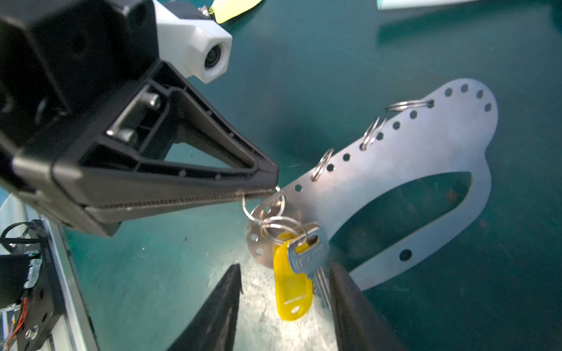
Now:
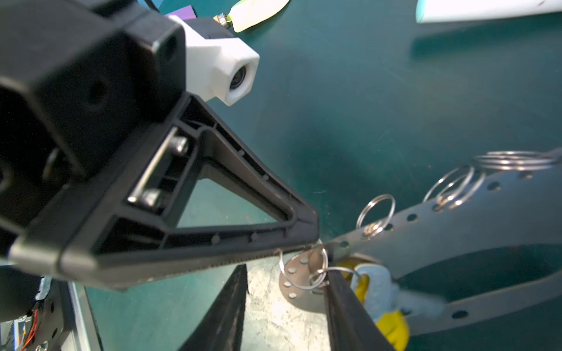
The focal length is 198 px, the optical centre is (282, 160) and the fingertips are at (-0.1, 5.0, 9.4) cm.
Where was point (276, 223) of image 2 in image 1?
[238, 169]
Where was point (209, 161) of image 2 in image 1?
[182, 123]
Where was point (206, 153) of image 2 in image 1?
[179, 114]
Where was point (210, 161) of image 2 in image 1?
[183, 123]
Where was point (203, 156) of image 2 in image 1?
[176, 118]
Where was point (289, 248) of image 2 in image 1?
[250, 191]
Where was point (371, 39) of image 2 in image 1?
[340, 27]
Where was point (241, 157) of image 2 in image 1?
[209, 116]
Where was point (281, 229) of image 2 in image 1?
[243, 175]
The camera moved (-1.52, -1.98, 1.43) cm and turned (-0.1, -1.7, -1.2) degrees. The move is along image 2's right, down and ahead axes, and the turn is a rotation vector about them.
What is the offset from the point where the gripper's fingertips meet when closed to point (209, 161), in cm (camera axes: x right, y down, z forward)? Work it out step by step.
In image 1: (182, 123)
Lens distortion: small, but non-square pixels can throw off triangulation
Estimated depth ≈ 10.1 cm
Right of the camera = (x - centre x) · depth / focal length = (209 - 282) · 10.1 / 198 = -3.7 cm
Down from the camera = (y - centre y) · depth / focal length = (161 - 160) · 10.1 / 198 = 0.1 cm
Offset = (right, down, depth) - fingertips = (-3.7, 0.1, 10.1) - (-0.1, 5.0, 9.4) = (-3.6, -4.9, 0.7) cm
Between the fingers? no
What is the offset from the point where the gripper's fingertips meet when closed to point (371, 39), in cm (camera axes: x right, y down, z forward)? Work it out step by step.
In image 1: (340, 27)
Lens distortion: small
Corrected for the turn = (340, 27) rotated by (0.1, 1.7, 1.2) degrees = (349, 27)
Shift in x = 349 - 371 = -22 px
Pixels from centre = 349 - 282 = 67 px
Depth = (focal length · move right - pixels from centre · move ahead) / shift = (198 · (-1.52) - 67 · 1.43) / (-22) = (-300.96 - 95.81) / (-22) = -396.77 / (-22) = 18.0 cm
Right of the camera ≈ 8.1 cm
Down from the camera ≈ -10.3 cm
Offset = (right, down, depth) - fingertips = (8.1, -10.3, 18.0) - (-0.1, 5.0, 9.4) = (8.2, -15.3, 8.6) cm
Between the fingers? no
